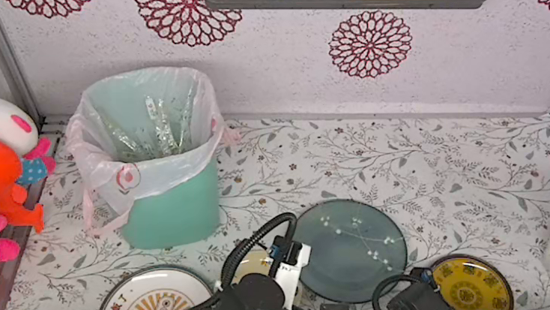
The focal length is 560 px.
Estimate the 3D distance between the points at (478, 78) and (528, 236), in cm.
36.9
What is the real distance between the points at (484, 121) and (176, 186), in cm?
75.0
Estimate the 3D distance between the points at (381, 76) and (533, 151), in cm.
35.7
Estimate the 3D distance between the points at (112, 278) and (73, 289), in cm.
6.6
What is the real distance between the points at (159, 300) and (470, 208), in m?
0.61
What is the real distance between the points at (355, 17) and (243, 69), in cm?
26.0
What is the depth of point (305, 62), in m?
1.18
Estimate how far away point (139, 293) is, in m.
0.96
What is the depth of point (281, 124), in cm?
123.2
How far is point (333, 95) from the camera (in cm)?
124.8
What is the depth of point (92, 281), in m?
0.99
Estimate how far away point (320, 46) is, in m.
1.15
